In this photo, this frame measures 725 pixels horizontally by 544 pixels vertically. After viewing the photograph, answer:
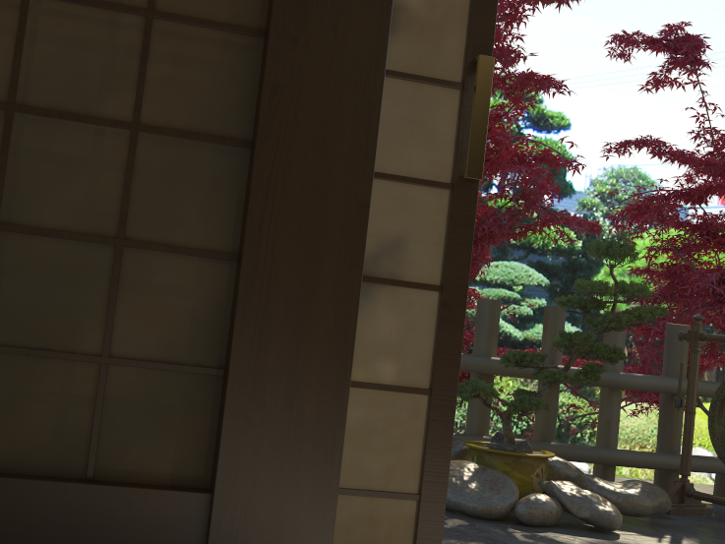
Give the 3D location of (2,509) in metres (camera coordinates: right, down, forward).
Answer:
(-0.72, 0.47, 1.70)

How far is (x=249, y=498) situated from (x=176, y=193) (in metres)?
0.66

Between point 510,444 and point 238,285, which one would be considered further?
point 510,444

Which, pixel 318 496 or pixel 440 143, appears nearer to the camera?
pixel 318 496

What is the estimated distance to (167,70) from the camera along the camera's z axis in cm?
188

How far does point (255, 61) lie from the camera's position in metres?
1.93

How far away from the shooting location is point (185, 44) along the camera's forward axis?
189cm

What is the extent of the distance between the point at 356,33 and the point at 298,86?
0.18 meters

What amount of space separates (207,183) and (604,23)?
803 cm

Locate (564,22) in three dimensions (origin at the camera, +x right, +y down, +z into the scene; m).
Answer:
(2.05, -2.54, 9.02)

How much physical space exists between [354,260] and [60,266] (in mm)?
617

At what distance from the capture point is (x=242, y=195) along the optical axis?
74.9 inches

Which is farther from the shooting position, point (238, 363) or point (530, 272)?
point (530, 272)

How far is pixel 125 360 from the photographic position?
1.81 meters

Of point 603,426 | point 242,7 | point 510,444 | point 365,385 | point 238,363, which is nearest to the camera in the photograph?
point 238,363

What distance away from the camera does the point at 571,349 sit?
4234 millimetres

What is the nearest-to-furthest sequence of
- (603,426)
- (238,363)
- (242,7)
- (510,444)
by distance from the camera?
(238,363) → (242,7) → (510,444) → (603,426)

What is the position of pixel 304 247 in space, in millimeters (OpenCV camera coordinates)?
(-123, -52, 1834)

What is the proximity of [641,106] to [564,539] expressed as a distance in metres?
6.44

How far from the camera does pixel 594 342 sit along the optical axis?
28.7 feet

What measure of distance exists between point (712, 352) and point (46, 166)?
5914 millimetres

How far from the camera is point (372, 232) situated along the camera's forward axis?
2084mm

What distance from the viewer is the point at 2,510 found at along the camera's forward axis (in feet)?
5.57
